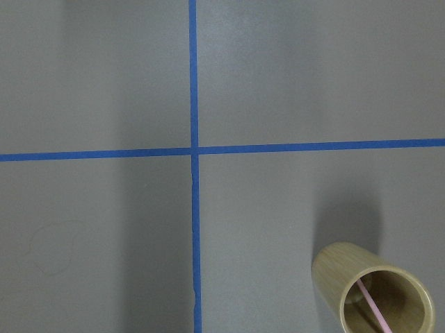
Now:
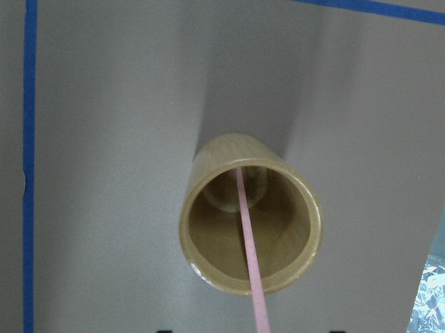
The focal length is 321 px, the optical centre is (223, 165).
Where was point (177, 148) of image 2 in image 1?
[299, 258]
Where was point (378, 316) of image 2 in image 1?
out of view
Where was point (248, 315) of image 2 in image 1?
out of view
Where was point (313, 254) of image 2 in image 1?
[431, 325]
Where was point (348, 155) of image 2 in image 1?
[428, 246]
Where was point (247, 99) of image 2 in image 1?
[342, 217]
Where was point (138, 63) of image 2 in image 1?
[265, 204]
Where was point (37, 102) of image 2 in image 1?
[202, 239]
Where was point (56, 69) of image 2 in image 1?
[213, 216]
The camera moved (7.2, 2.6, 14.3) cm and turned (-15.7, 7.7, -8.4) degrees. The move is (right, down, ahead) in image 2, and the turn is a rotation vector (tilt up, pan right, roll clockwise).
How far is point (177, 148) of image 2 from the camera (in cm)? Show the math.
In image 1: (299, 258)
Lens distortion: small
With the camera's turn undone = (299, 258) rotated by (15.7, -7.7, 8.4) degrees = (245, 173)
Shift in x = 245 - 177 = 68 px
Pixels from centre = 245 - 223 = 22 px
Depth = (focal length * move right - pixels from centre * move ahead) / shift = (321 * 7.2 - 22 * 14.3) / 68 = (2311.2 - 314.6) / 68 = 1996.6 / 68 = 29.4 cm
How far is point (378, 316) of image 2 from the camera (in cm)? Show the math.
In image 1: out of view, so can't triangulate
Depth by eye ~ 34.3 cm
